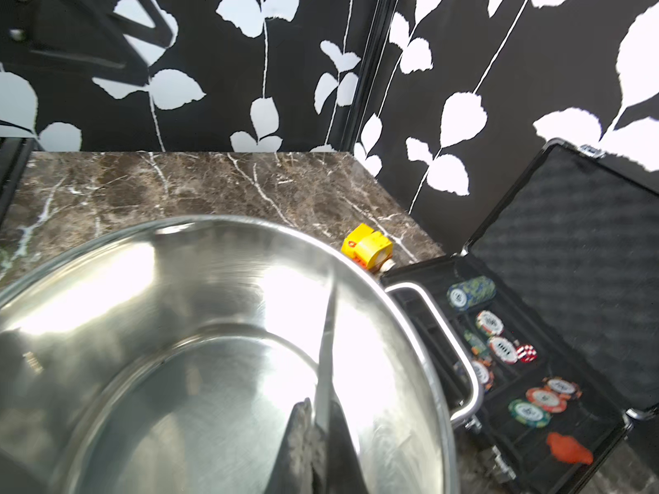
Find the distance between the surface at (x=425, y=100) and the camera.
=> Roughly 62.2 cm.
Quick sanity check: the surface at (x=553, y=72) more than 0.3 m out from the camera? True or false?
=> True
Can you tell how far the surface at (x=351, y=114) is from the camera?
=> Depth: 80.2 cm.
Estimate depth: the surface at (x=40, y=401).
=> It's 17.2 cm away.
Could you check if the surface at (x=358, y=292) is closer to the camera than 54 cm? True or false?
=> True
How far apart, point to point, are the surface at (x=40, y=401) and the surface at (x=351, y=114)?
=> Best guess: 81.5 cm.
